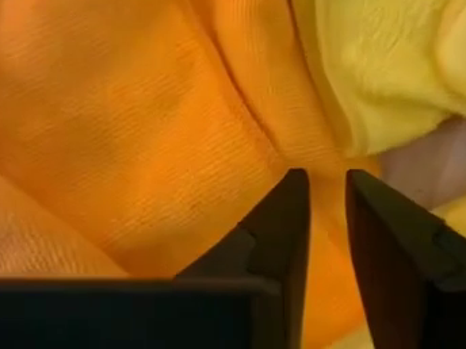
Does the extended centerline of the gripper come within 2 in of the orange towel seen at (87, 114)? no
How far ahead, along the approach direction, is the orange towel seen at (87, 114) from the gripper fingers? That'd be 0.054 m.
